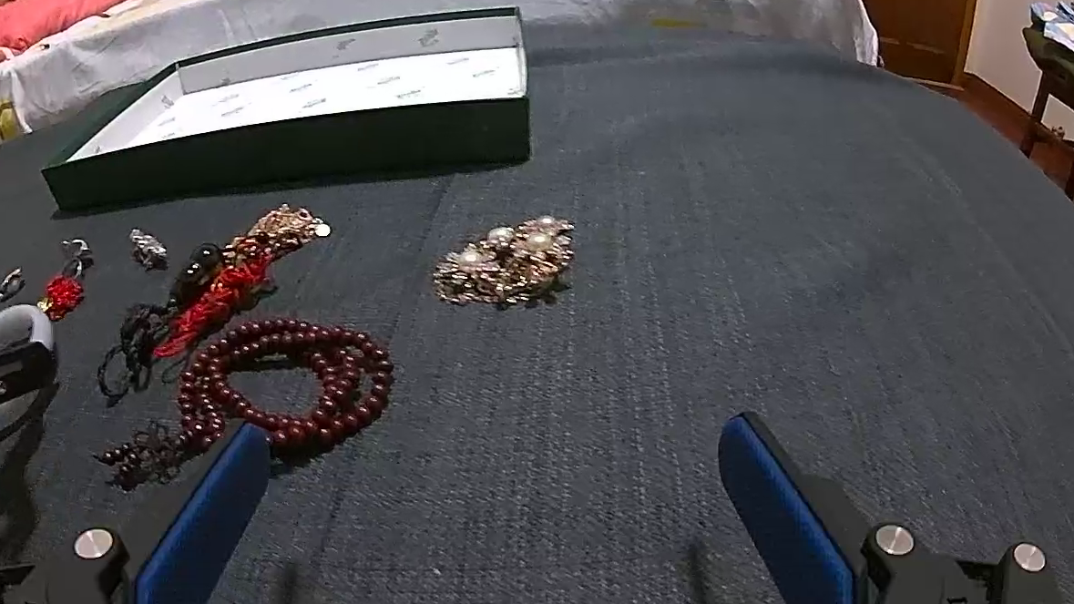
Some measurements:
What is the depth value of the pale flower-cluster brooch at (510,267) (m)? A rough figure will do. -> Depth: 0.21 m.
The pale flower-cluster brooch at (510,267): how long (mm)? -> About 54 mm, I think.
